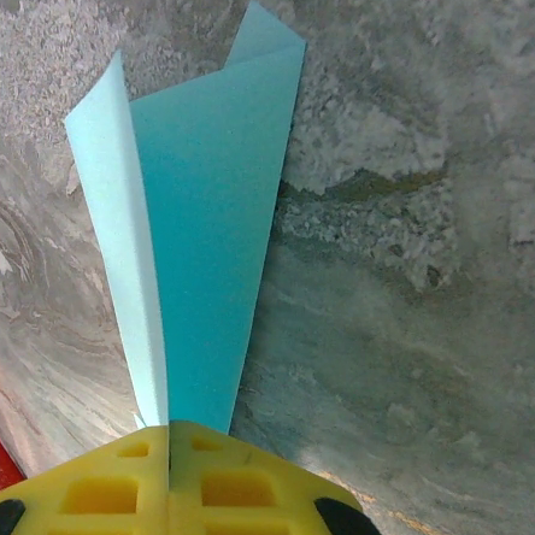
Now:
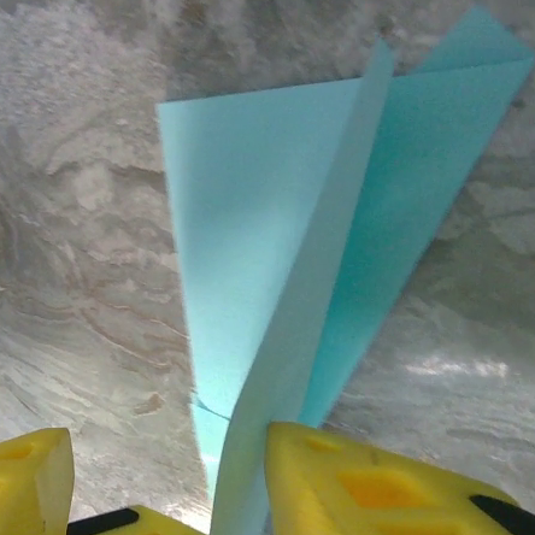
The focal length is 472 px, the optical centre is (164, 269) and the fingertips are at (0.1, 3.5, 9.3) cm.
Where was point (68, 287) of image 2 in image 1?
[99, 319]
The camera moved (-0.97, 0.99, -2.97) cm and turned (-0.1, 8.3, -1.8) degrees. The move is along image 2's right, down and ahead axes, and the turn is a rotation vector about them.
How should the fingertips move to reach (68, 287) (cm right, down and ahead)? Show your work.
Match in image 1: (99, 319)
Lens distortion: small
Corrected for the turn = (99, 319) rotated by (0.1, -8.3, 1.8) degrees = (26, 317)
Parallax in x = 26 - 68 = -42 px
Pixels from centre = 26 - 164 = -138 px
Depth = (focal length · move right - pixels from centre · move ahead) / parallax = (472 · (-0.97) - (-138) · (-2.97)) / (-42) = (-457.84 - 409.86) / (-42) = -867.7 / (-42) = 20.7 cm
Right of the camera = (x - centre x) · depth / focal length = (68 - 164) · 20.7 / 472 = -4.2 cm
Down from the camera = (y - centre y) · depth / focal length = (287 - 269) · 20.7 / 472 = 0.8 cm
From the fingertips = (right, down, depth) - fingertips = (-4.2, 0.8, 20.7) - (0.1, 3.5, 9.3) = (-4.3, -2.7, 11.4) cm
Between the fingers? no
